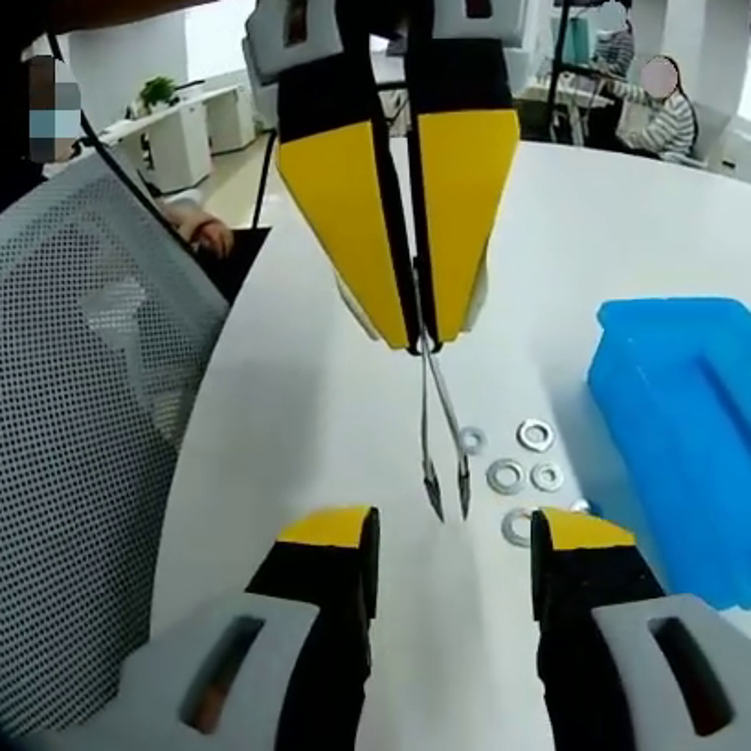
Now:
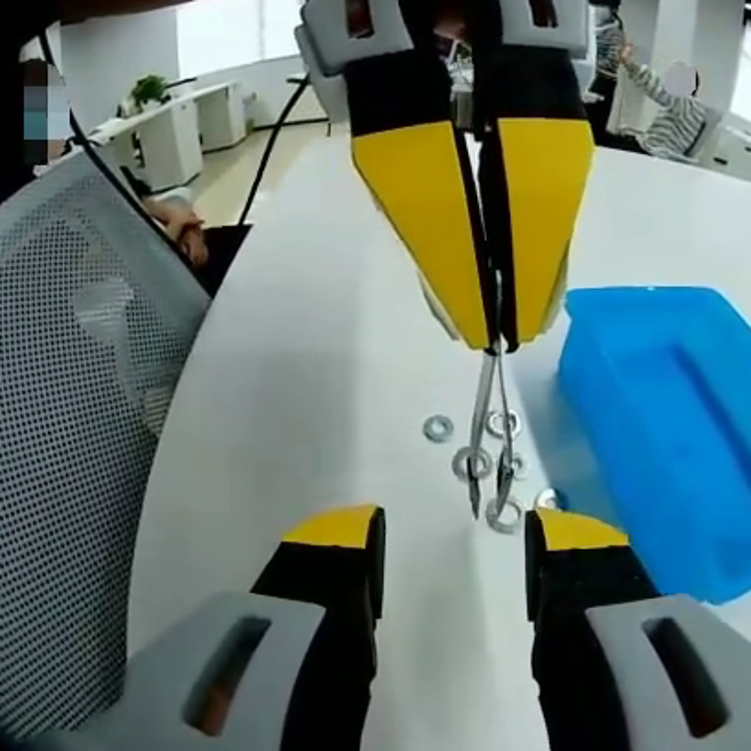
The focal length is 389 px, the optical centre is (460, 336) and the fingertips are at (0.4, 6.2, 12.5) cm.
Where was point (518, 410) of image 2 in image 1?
[549, 421]
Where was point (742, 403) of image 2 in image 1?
out of view
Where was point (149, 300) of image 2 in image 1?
[162, 301]
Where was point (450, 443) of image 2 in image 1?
[482, 455]
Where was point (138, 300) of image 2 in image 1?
[150, 300]
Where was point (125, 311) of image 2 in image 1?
[137, 312]
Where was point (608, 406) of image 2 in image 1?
[638, 417]
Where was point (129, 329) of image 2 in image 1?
[140, 332]
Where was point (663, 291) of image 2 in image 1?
[689, 302]
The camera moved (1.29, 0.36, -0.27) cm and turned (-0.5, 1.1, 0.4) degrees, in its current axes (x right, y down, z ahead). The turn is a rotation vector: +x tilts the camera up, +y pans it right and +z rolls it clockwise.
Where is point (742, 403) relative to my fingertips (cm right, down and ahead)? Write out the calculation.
In image 1: out of view, so can't triangulate
Depth by eye ≈ 19.3 cm
Right of the camera ≈ 17.6 cm
Down from the camera ≈ 4.1 cm
From the fingertips = (right, down, depth) - fingertips = (17.6, 4.1, 19.3) - (0.4, 6.2, 12.5) = (17.2, -2.1, 6.8) cm
If I closed now, would that point be between the fingertips? no
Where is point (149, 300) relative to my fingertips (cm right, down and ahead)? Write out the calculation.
In image 1: (162, 301)
Lens distortion: too large to triangulate
Depth by eye ≈ 20.8 cm
Right of the camera ≈ -21.8 cm
Down from the camera ≈ -2.6 cm
From the fingertips = (right, down, depth) - fingertips = (-21.8, -2.6, 20.8) - (0.4, 6.2, 12.5) = (-22.2, -8.8, 8.3) cm
If I closed now, would that point be between the fingertips? no
